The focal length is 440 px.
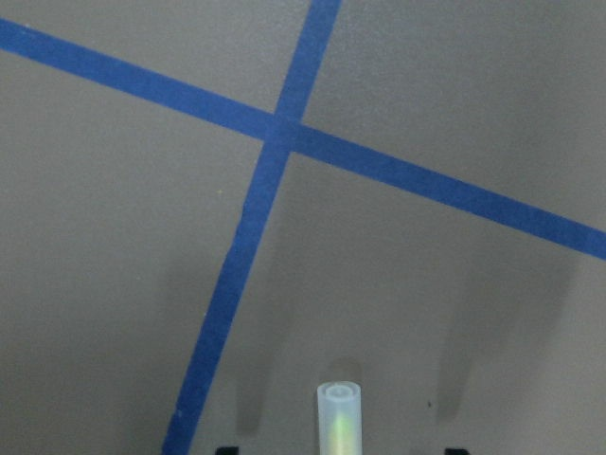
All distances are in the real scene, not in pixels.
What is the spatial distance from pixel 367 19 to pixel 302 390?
5.47 inches

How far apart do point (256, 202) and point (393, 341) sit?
74 millimetres

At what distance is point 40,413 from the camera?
0.162 metres

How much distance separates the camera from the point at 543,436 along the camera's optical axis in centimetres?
17.4

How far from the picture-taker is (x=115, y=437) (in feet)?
0.540

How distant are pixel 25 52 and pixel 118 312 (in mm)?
97

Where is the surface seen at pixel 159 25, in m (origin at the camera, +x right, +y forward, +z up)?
(-0.050, 0.153, 0.070)

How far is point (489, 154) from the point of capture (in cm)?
16.3

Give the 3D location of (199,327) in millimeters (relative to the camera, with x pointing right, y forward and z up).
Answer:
(-39, 163, -38)

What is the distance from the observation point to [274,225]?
16.1 centimetres

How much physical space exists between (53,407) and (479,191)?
17.8 cm

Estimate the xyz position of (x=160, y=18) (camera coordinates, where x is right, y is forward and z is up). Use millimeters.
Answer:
(-50, 152, 72)

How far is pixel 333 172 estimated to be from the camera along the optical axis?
160 mm

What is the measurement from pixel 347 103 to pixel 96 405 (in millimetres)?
146

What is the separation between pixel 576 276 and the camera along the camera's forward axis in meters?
0.169

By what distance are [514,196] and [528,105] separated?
3.4cm

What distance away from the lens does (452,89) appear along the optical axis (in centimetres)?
16.0

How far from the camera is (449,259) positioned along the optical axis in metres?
0.165
